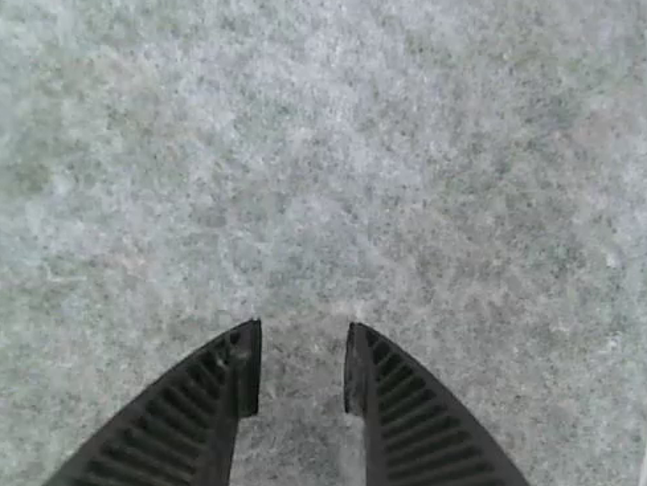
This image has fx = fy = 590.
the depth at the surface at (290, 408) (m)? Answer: 0.151 m.
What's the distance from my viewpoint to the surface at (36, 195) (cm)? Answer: 14.1 cm.
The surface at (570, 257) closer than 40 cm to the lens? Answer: Yes.
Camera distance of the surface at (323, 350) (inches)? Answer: 6.1 in.
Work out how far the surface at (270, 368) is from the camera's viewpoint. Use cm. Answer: 15.0 cm.
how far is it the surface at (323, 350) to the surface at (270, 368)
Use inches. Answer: 0.6 in.
